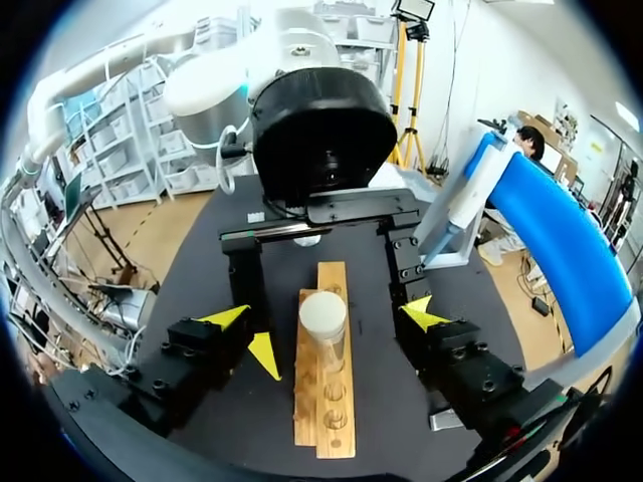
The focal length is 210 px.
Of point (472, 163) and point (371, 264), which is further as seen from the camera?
point (371, 264)

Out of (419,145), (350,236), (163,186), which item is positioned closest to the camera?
(350,236)

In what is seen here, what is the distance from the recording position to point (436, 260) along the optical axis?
368 millimetres

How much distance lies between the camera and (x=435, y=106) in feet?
5.985

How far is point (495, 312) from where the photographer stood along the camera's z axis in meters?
0.280

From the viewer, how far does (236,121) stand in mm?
220

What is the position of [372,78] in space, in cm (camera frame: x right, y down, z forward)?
(36.3, -121.5, 130.1)

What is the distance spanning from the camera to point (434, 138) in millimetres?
2088

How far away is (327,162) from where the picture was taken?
0.097 meters

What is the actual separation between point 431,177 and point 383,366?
2.469m

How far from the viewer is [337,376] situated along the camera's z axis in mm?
174

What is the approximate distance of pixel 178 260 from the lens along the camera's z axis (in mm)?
390

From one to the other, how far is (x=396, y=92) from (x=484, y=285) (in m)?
1.524

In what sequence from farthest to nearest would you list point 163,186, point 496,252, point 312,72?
1. point 163,186
2. point 496,252
3. point 312,72

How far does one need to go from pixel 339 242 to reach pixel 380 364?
248 millimetres

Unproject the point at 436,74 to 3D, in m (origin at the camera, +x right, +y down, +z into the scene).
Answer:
(1.189, -1.715, 1.557)

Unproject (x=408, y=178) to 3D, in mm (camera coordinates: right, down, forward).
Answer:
(247, -168, 585)

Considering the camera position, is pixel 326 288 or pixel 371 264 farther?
pixel 371 264

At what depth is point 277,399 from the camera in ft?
0.704

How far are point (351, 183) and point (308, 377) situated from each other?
9.41 inches

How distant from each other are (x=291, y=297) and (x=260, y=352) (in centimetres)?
22.9

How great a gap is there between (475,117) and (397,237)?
287.1 cm

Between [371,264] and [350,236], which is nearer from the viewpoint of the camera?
[371,264]
